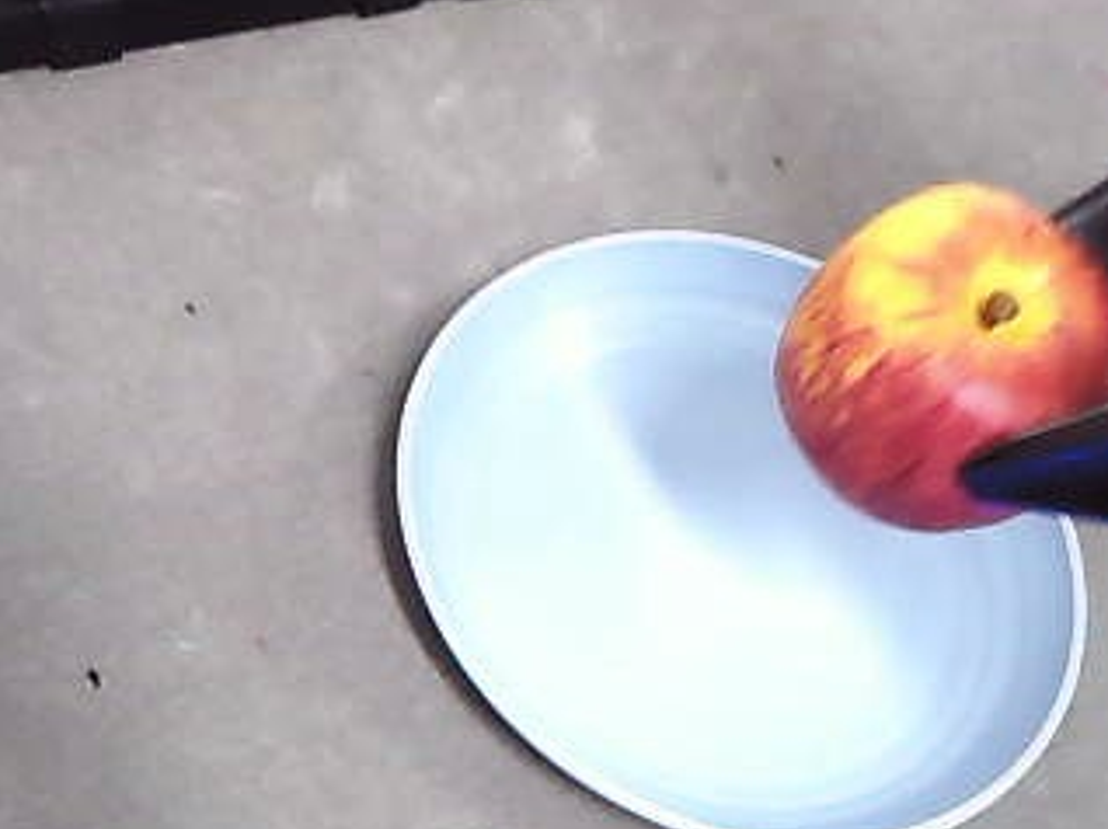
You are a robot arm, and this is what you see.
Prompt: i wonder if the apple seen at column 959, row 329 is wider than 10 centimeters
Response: no

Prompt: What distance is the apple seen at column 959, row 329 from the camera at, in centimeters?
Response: 33.8 centimeters

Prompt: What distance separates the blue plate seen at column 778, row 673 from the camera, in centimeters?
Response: 43.2 centimeters

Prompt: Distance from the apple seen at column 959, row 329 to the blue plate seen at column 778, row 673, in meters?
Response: 0.124 meters

